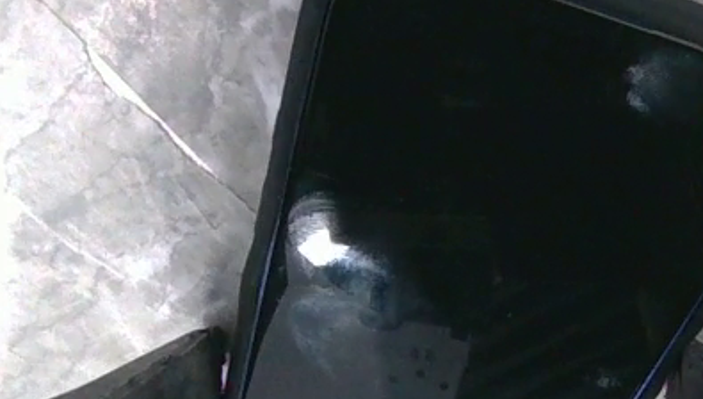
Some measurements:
Say how far the spot at (202, 342) is from the spot at (483, 360). (in inches) Number only. 2.0
Tell me the distance between the camera and the spot at (369, 218). (in inches) Number only. 4.9
What distance is there between the spot at (196, 22) and the spot at (500, 227) in inches? Number only. 2.2
Tell me how far into the scene the spot at (483, 360) sits, measured from the camera. (in inches) Number only. 5.3
what is the distance from camera to the spot at (214, 273) minus the distance to the spot at (196, 22)
(in inches) Number only. 1.0
need distance the spot at (214, 273) to the spot at (369, 218)
(in inches) Number only. 1.5
Give the depth of the spot at (390, 284) relative to the camera. (in inches) Number only. 5.1
Depth to the spot at (500, 227), please. (in inches) Number only. 4.8
